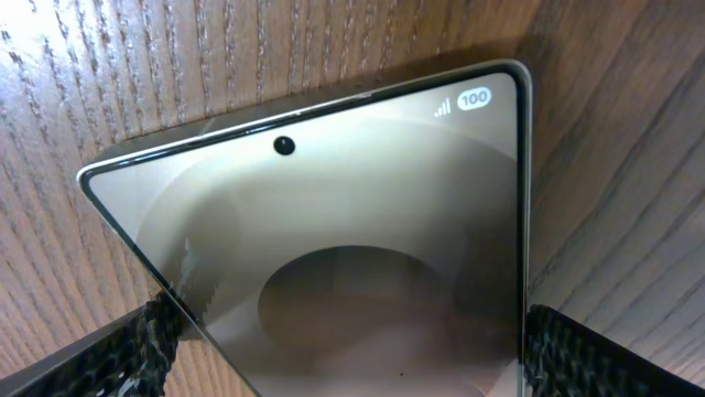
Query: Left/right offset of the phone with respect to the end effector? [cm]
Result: 0.6 centimeters to the left.
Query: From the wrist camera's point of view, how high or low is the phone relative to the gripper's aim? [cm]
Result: 3.7 centimeters up.
